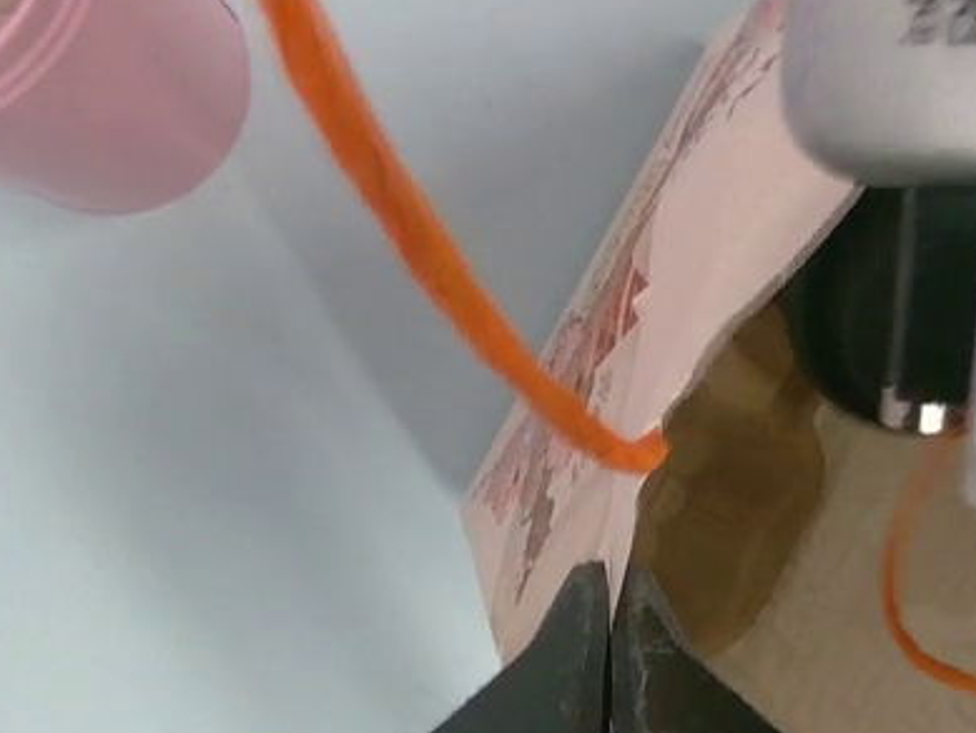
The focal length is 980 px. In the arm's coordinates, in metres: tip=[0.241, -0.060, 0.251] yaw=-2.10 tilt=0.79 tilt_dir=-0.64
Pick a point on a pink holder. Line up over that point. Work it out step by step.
Pink holder: pixel (106, 101)
Where the gripper would land: (559, 416)
Error right in the image ≈ -0.128 m
Error up in the image ≈ 0.098 m
Image right, in the arm's axes = (cos(yaw), sin(yaw)) = (cos(-2.10), sin(-2.10)) = (-0.505, -0.863)
Image up, in the arm's axes = (-sin(yaw), cos(yaw)) = (0.863, -0.505)
Move = error right × image right + error up × image up = -0.128 × (-0.505, -0.863) + 0.098 × (0.863, -0.505) = (0.149, 0.061) m
Target = tip + move = (0.241, -0.060) + (0.149, 0.061) = (0.390, 0.001) m
Length of the move = √(0.149² + 0.061²) = 0.161 m
Already lined up (within 0.02 m)? 0.161 ≥ 0.02, so no
